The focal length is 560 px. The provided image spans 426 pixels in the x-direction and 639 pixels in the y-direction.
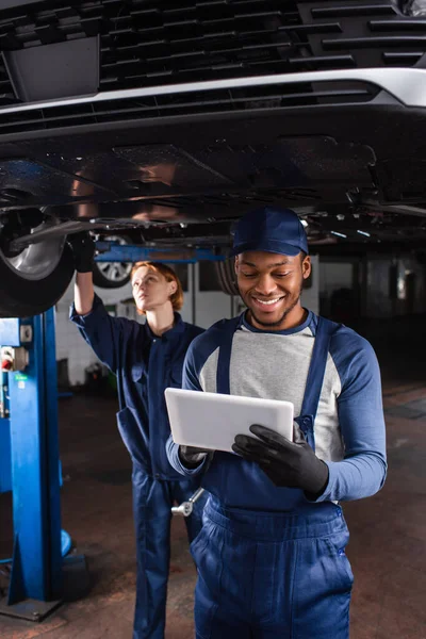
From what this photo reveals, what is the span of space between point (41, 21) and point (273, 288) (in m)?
0.73

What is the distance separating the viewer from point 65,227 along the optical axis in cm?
191

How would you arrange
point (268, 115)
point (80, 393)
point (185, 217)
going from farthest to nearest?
point (80, 393), point (185, 217), point (268, 115)

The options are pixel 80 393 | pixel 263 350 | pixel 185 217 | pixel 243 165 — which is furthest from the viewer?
pixel 80 393

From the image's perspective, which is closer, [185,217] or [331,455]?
[331,455]

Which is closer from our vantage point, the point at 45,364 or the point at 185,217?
the point at 185,217

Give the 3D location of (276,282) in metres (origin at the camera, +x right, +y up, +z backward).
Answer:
(0.15, 0.09, -1.36)

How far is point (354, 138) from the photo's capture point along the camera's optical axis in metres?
0.96

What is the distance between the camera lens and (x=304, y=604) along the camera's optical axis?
4.15 ft

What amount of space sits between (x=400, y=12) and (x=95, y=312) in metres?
1.67

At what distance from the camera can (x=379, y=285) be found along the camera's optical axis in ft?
59.1

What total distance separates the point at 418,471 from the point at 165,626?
2665 mm

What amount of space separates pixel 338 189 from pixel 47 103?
0.71 metres

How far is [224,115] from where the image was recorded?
36.1 inches

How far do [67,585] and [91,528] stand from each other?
69cm

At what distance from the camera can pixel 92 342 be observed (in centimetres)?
231

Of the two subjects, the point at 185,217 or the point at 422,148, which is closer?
the point at 422,148

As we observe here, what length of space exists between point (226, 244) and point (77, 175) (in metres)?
2.23

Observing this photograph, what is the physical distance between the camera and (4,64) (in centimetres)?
105

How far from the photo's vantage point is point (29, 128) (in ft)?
3.44

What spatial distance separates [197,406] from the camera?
120cm

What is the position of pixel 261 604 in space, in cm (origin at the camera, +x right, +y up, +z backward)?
(11, -64, -127)

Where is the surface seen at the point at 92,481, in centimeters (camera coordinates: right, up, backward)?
(-89, -120, -414)
